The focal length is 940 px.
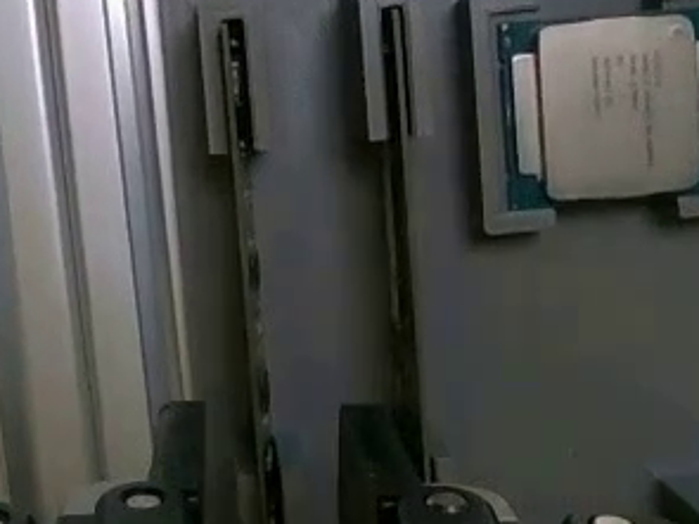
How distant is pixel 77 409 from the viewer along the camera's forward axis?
24.2cm

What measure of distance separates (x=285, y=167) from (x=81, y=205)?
0.176ft

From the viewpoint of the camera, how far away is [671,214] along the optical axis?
0.823ft

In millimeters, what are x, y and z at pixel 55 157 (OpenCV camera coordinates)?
(-76, -27, 232)

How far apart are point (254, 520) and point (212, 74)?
0.370ft

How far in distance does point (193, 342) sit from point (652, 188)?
0.118m

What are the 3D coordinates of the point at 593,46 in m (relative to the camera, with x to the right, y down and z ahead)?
(0.057, -0.051, 0.226)

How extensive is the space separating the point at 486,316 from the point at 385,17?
0.082m

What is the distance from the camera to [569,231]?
24.7 cm

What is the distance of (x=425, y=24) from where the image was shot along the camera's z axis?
23.2 centimetres

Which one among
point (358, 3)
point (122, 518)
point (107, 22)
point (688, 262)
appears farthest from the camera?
point (688, 262)

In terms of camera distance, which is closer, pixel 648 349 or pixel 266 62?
pixel 266 62

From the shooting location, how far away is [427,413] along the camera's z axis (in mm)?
249

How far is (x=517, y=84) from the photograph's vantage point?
22.6 centimetres

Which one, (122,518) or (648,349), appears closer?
(122,518)

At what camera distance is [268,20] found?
0.744ft

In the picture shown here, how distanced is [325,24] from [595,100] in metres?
0.066

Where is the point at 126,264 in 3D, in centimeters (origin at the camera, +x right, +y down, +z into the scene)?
(-5.8, 0.1, 23.8)

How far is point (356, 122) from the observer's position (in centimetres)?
23.4

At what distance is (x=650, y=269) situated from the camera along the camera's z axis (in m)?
0.252

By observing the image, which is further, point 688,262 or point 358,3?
point 688,262

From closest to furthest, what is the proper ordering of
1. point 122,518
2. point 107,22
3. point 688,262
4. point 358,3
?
point 122,518
point 358,3
point 107,22
point 688,262

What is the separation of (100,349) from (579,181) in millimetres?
126
